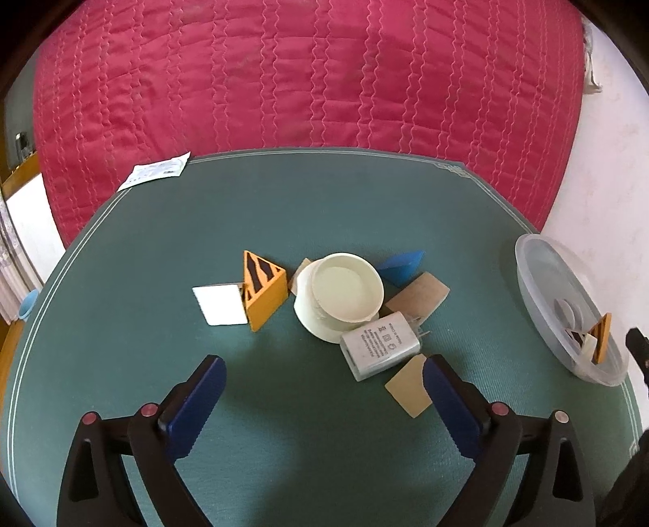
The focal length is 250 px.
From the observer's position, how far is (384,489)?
4.01 inches

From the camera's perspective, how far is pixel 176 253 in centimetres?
21.9

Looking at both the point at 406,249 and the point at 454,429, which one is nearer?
the point at 454,429

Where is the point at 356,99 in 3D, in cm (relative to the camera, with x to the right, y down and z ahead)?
(6.3, -37.8, 40.6)

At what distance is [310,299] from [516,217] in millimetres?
425

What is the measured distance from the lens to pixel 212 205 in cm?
28.4

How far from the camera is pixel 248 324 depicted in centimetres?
17.2

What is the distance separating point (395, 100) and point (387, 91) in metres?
0.028

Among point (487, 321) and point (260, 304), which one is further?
point (487, 321)

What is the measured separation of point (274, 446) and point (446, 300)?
176 millimetres

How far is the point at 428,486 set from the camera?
0.101 metres

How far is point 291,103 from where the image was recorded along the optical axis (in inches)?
15.70

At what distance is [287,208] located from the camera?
0.281 m

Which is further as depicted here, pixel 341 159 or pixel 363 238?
pixel 341 159

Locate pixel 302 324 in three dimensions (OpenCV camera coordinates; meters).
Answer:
(-0.017, 0.028, 0.176)

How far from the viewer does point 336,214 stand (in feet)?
0.915

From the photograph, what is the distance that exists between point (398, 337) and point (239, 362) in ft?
0.335
